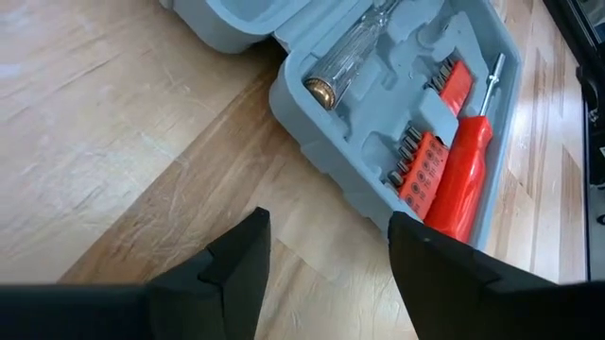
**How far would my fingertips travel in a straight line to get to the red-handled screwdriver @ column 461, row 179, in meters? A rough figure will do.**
0.08

